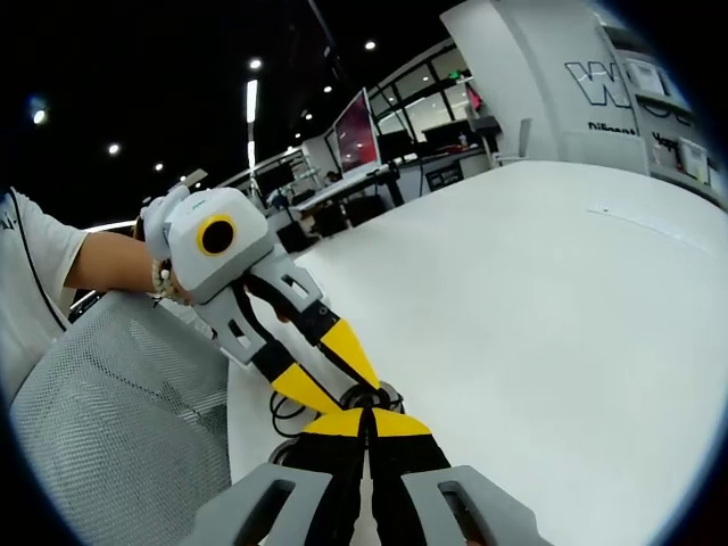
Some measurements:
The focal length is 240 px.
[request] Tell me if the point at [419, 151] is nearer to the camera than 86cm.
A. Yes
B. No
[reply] B
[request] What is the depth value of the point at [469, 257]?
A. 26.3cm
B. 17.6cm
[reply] A
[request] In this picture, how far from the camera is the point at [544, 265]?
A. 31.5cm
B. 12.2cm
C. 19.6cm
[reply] C
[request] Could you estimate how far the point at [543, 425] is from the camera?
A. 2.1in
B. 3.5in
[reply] B
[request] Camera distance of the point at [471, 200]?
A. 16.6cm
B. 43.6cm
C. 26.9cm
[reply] B
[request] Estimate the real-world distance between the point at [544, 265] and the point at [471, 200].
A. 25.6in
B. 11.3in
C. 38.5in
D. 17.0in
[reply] B
